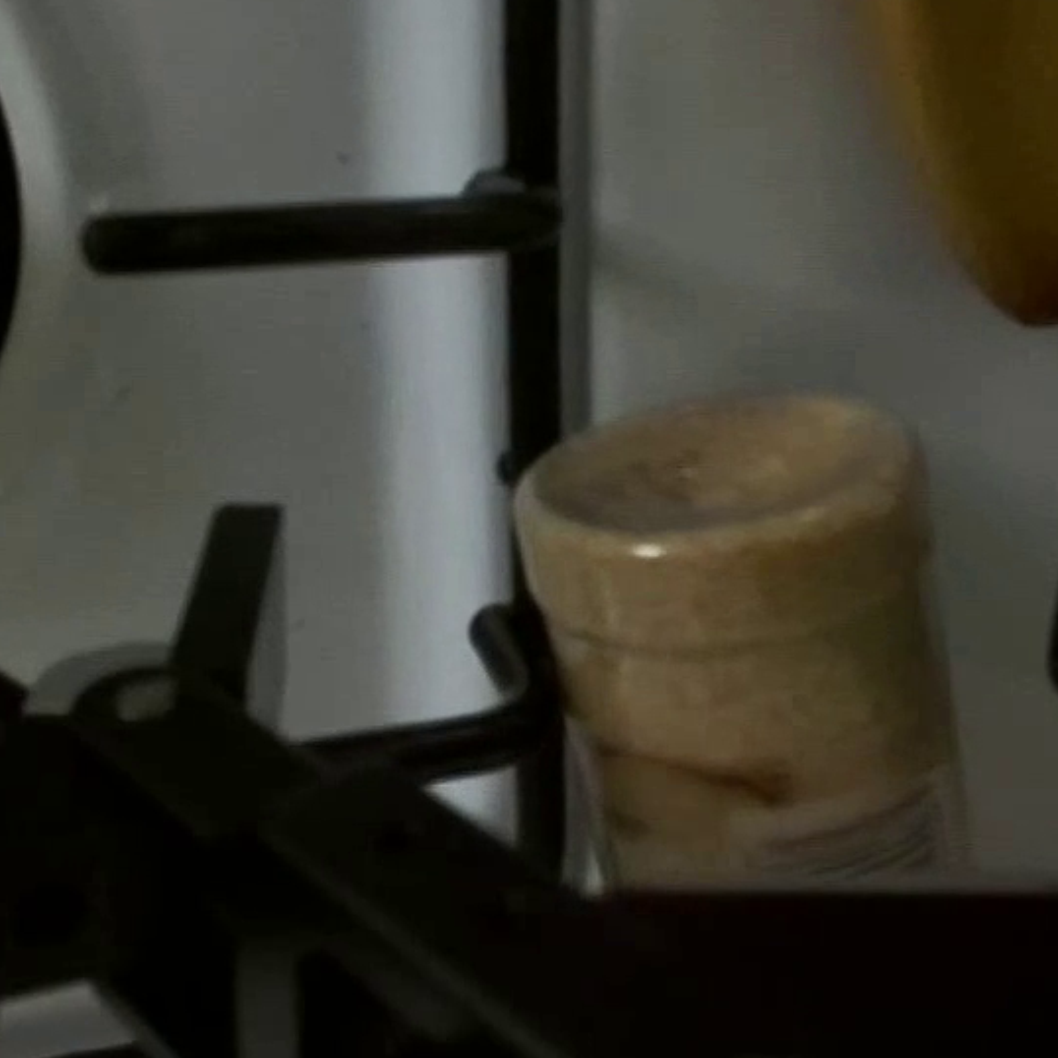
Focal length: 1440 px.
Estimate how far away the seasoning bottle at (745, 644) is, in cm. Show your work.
True size ≈ 3.8 cm
Edge pixels: (561, 667), (930, 623)
Apparent size = √((930 - 561)² + (667 - 623)²) = 372 px
Depth = focal length × true size / apparent size = 1440 × 3.8 / 372 = 14.7 cm
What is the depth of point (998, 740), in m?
0.21
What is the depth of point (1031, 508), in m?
0.20
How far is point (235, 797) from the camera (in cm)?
9.8
